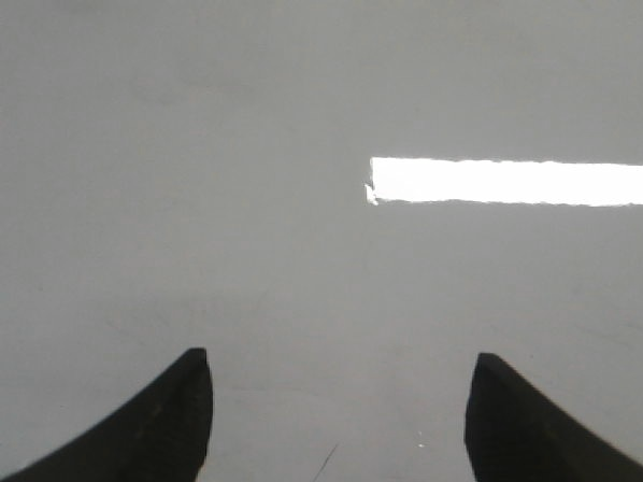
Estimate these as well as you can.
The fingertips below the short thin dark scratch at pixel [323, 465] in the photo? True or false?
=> False
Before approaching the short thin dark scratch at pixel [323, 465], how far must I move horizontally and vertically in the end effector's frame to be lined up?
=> 0.6 cm left; 6.6 cm down
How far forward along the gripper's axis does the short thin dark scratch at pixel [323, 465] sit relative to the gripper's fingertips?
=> 4.7 cm
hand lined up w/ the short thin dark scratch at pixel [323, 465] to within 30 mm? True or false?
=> False
